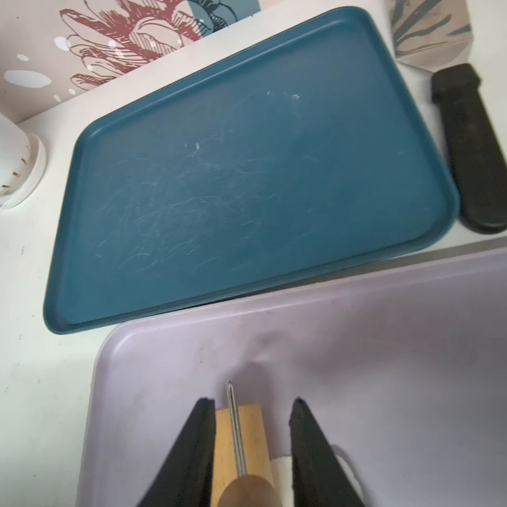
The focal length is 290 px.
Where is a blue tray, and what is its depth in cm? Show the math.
Location: (269, 175)
Edge pixels: (49, 278), (416, 110)
Size in pixels = √((416 − 49)² + (278 − 110)²) = 404 px
Actual size ≈ 38.3 cm
Distance from the camera = focal length × actual size ÷ size in pixels = 290 × 38.3 ÷ 404 = 27.5 cm
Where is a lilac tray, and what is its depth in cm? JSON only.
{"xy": [469, 370], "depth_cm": 16.7}
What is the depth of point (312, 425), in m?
0.072
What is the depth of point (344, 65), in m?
0.282
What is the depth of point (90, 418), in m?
0.234
